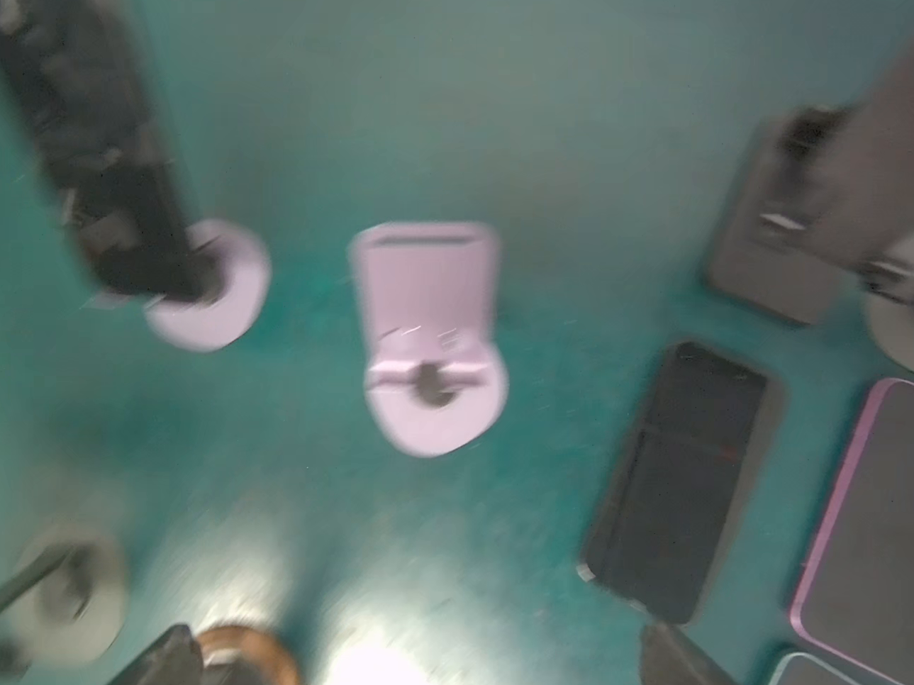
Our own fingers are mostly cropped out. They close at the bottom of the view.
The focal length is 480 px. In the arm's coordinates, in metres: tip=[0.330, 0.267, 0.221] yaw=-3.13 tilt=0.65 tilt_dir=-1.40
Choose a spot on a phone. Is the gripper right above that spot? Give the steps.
Phone: pixel (668, 515)
Going straight down, the gripper lands at: (438, 537)
Error right in the picture ≈ 0.137 m
Error up in the picture ≈ 0.015 m
Picture right, in the arm's axes = (cos(yaw), sin(yaw)) = (cos(-3.13), sin(-3.13)) = (-1.000, -0.012)
Picture up, in the arm's axes = (-sin(yaw), cos(yaw)) = (0.012, -1.000)
Move = error right * picture right + error up * picture up = 0.137 * (-1.000, -0.012) + 0.015 * (0.012, -1.000) = (-0.137, -0.017) m
Goal = tip + move = (0.330, 0.267) + (-0.137, -0.017) = (0.193, 0.250) m
Length of the move = sqrt((-0.137)^2 + (-0.017)^2) = 0.138 m
Lined up (within 0.02 m)? 0.138 >= 0.02, so no
